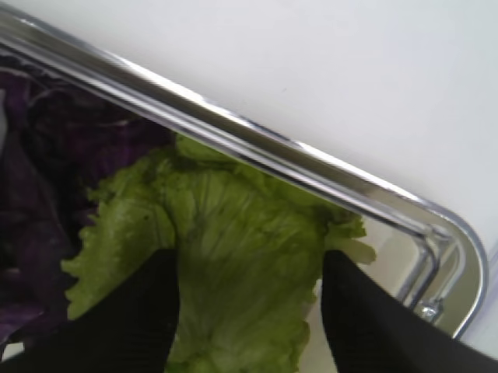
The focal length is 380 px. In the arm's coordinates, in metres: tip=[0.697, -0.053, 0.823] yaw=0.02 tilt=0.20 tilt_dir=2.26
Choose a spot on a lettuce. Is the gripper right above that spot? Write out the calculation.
Lettuce: pixel (233, 256)
Where the gripper would land: (254, 264)
Offset right in the image ≈ -0.008 m
Offset up in the image ≈ 0.002 m
Image right, in the arm's axes = (cos(yaw), sin(yaw)) = (cos(0.02), sin(0.02)) = (1.000, 0.020)
Image up, in the arm's axes = (-sin(yaw), cos(yaw)) = (-0.020, 1.000)
Move = offset right × image right + offset up × image up = -0.008 × (1.000, 0.020) + 0.002 × (-0.020, 1.000) = (-0.008, 0.002) m
Goal = tip + move = (0.697, -0.053) + (-0.008, 0.002) = (0.689, -0.051) m
Distance to move = √((-0.008)² + 0.002²) = 0.008 m
Lined up (within 0.02 m)? 0.008 < 0.02, so yes
